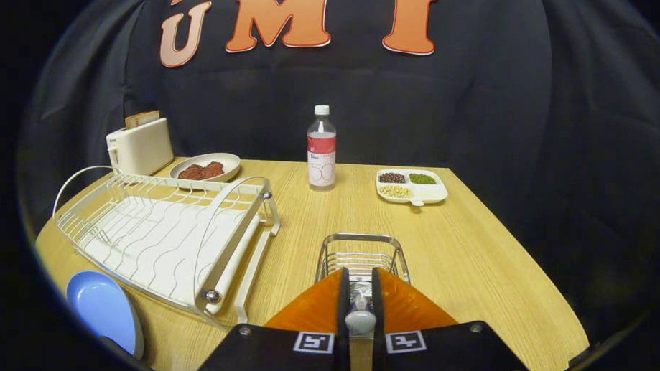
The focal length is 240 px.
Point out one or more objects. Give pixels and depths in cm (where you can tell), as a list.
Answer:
- wire basket (363, 252)
- water bottle (322, 149)
- blue plate (104, 311)
- white dish rack (165, 234): 31.3 cm
- white toaster (140, 146)
- white spoon (360, 318): 8.7 cm

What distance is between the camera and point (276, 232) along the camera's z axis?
34.8cm

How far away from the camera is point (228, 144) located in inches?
28.92

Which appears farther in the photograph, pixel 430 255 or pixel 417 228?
pixel 417 228

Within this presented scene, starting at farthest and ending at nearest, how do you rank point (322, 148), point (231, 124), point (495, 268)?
point (231, 124), point (322, 148), point (495, 268)

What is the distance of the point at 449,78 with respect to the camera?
0.554 meters

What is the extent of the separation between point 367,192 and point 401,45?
0.485 meters

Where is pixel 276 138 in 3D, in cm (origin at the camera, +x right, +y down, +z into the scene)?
(-16.8, -16.4, 70.6)

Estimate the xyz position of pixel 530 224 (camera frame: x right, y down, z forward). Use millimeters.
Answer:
(735, 184, 628)

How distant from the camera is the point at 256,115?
2.223ft

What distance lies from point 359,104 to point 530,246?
0.847m

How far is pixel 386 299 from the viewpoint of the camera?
0.340ft

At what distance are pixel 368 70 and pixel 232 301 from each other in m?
0.666

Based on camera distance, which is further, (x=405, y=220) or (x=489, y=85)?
(x=489, y=85)

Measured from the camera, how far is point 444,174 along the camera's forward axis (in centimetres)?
57.2

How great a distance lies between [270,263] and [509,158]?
77.8 cm

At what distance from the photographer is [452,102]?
58.8 centimetres

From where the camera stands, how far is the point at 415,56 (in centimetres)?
53.9
